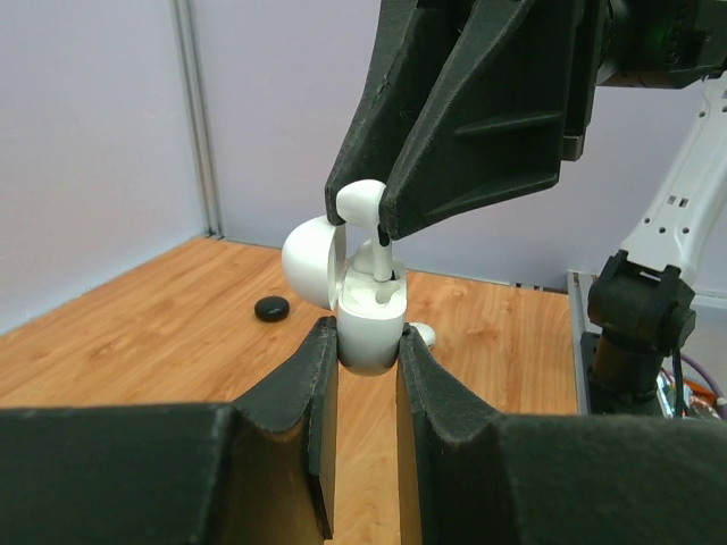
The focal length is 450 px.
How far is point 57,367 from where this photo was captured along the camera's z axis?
520 mm

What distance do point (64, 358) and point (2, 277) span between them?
6.63 inches

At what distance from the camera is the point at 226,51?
81.6 cm

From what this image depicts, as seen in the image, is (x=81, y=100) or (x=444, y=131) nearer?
(x=444, y=131)

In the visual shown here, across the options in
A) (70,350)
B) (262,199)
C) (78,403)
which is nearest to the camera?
(78,403)

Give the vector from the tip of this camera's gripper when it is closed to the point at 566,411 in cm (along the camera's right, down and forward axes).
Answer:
(20.6, 12.3, 31.3)

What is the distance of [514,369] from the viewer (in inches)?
20.68

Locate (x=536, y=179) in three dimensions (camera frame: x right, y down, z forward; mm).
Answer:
(58, -33, 153)

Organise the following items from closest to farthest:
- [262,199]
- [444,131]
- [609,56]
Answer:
[444,131]
[609,56]
[262,199]

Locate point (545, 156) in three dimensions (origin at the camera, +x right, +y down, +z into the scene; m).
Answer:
(0.061, -0.042, 0.154)

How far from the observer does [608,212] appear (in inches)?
28.29

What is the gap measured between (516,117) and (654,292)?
34.7 centimetres

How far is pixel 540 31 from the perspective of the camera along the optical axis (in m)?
0.137

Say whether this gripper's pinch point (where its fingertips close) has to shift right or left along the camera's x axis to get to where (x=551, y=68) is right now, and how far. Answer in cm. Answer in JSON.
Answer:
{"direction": "right", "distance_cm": 5.9}

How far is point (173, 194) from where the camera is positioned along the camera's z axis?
0.866 metres

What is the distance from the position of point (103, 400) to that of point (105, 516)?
529mm

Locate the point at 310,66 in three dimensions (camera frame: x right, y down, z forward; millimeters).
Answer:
(-105, -370, 776)

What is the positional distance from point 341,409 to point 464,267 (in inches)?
31.06

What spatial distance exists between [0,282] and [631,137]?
0.923 m

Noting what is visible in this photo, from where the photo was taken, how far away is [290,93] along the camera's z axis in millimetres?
809

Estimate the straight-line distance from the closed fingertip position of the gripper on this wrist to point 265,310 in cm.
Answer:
48.4

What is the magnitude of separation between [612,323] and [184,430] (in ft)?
1.560

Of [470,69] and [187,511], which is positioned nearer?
[187,511]

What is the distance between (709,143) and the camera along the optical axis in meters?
0.403

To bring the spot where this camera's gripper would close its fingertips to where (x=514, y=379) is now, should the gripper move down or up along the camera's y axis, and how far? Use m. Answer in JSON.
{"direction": "down", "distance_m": 0.100}

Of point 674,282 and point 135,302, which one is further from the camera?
point 135,302

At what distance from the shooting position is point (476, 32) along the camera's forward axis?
0.129 meters
